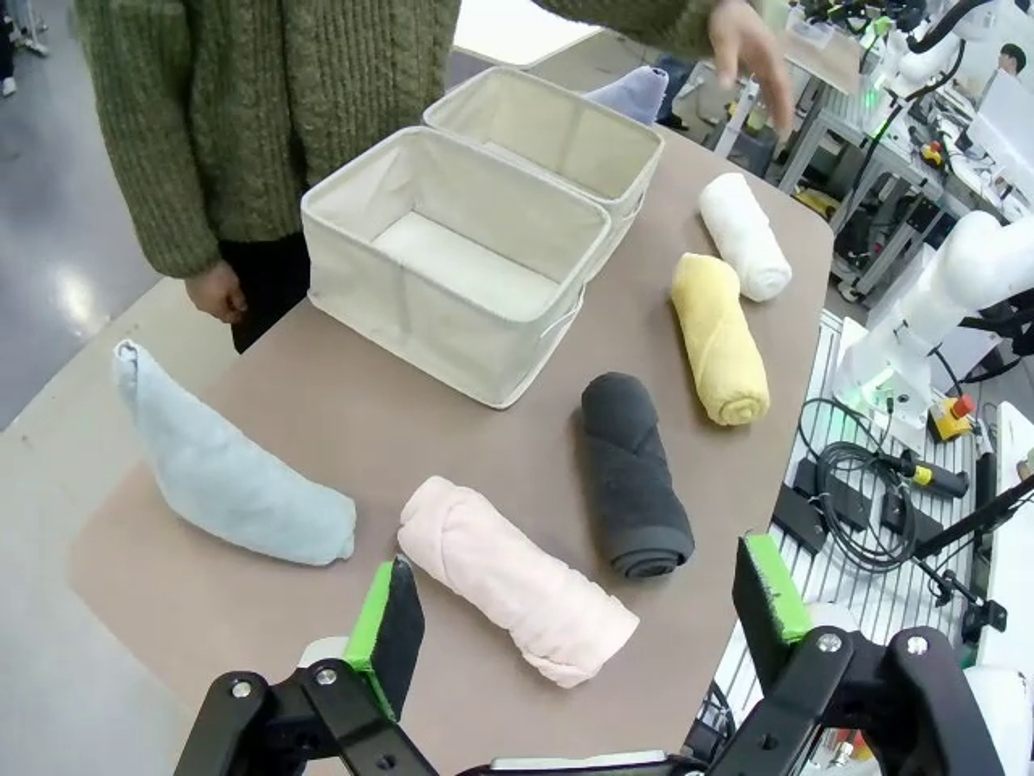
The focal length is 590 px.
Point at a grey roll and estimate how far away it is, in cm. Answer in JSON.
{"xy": [630, 476], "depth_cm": 53.1}
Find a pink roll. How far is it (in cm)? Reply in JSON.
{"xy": [517, 579], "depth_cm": 45.0}
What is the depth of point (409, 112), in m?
0.672
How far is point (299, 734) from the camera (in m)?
0.091
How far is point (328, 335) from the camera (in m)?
0.634
